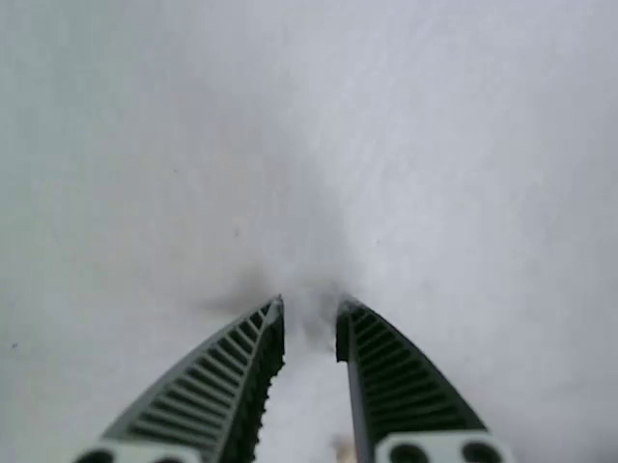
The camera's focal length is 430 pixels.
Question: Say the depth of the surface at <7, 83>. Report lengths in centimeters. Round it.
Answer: 12 centimeters.

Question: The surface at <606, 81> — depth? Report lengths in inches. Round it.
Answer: 5 inches.

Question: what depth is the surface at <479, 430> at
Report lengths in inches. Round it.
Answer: 3 inches.

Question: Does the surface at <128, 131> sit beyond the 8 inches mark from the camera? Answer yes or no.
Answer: No.

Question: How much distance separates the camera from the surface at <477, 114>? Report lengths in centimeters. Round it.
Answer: 13 centimeters.

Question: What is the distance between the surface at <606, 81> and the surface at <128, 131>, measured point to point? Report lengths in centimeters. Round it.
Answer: 14 centimeters.

